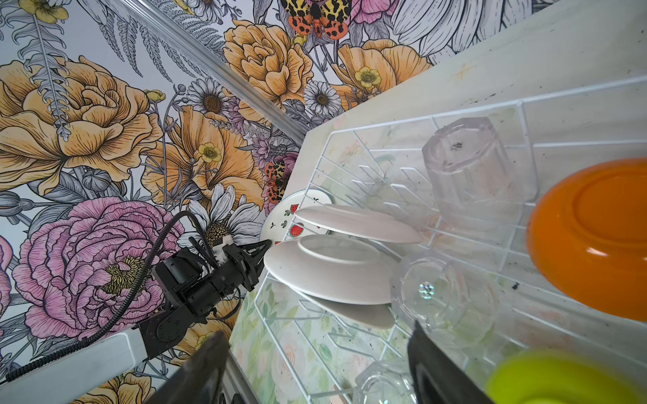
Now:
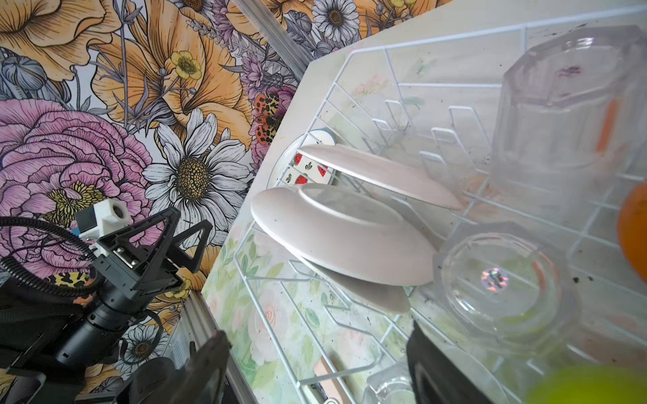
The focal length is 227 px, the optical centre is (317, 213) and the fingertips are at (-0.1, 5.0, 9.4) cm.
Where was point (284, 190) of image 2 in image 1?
[288, 244]
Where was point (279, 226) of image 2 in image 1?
[284, 271]
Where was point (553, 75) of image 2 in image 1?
[448, 149]
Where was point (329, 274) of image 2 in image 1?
[327, 304]
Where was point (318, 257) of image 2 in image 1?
[316, 291]
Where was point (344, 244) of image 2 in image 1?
[335, 279]
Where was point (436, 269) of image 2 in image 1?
[392, 288]
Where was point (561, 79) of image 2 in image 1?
[453, 151]
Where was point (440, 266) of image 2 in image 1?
[394, 286]
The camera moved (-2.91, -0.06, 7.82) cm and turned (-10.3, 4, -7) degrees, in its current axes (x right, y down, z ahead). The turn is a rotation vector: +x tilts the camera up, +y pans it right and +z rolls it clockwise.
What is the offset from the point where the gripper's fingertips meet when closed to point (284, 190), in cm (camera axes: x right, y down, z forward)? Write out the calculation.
Match in image 1: (288, 244)
Lens distortion: small
Corrected for the turn = (288, 244) rotated by (10.3, -4, 7) degrees = (271, 198)
Parallax in x = 271 - 284 = -13 px
Pixels from centre = 271 - 317 = -46 px
Depth = (focal length * move right - pixels from centre * move ahead) / parallax = (227 * (-2.91) - (-46) * 7.82) / (-13) = (-660.57 - (-359.72)) / (-13) = -300.85 / (-13) = 23.1 cm
Right of the camera: about -3.3 cm
Down from the camera: about -2.2 cm
From the fingertips = (right, down, depth) - fingertips = (-3.3, -2.2, 23.1) - (-0.1, 5.0, 9.4) = (-3.2, -7.2, 13.7) cm
Between the fingers? no
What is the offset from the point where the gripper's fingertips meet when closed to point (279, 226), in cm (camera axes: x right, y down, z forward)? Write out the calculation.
Match in image 1: (284, 271)
Lens distortion: small, but non-square pixels can throw off triangulation
Estimated depth: about 16.9 cm
Right of the camera = (x - centre x) * depth / focal length = (279 - 317) * 16.9 / 227 = -2.8 cm
Down from the camera = (y - centre y) * depth / focal length = (226 - 213) * 16.9 / 227 = 1.0 cm
From the fingertips = (right, down, depth) - fingertips = (-2.8, 1.0, 16.9) - (-0.1, 5.0, 9.4) = (-2.7, -4.0, 7.5) cm
Between the fingers? no
